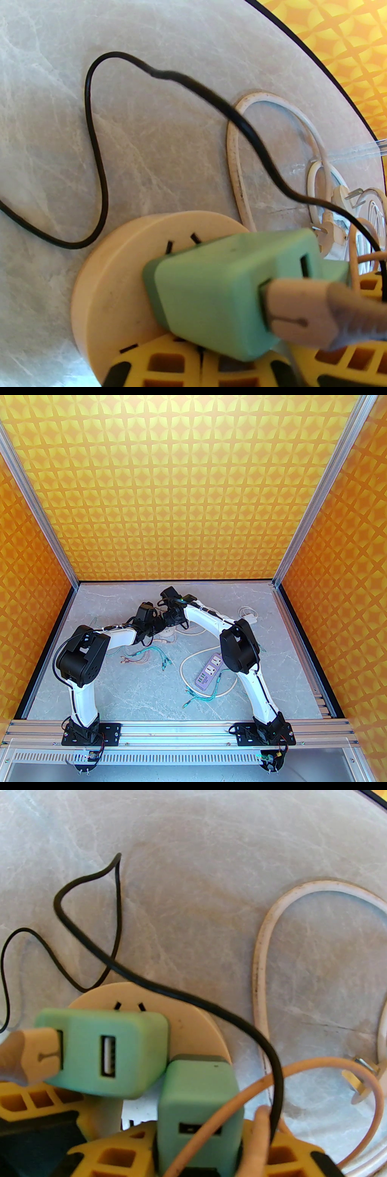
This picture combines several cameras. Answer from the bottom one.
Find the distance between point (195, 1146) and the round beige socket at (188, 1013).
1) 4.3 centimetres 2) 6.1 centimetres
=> 2) 6.1 centimetres
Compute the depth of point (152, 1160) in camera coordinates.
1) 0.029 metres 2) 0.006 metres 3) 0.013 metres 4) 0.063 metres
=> 4) 0.063 metres
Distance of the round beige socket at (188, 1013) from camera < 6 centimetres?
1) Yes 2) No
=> 2) No
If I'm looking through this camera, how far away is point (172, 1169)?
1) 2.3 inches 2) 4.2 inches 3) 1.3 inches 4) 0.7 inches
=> 1) 2.3 inches
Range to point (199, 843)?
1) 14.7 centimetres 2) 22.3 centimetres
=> 1) 14.7 centimetres
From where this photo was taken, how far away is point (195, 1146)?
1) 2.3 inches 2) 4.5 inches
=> 1) 2.3 inches
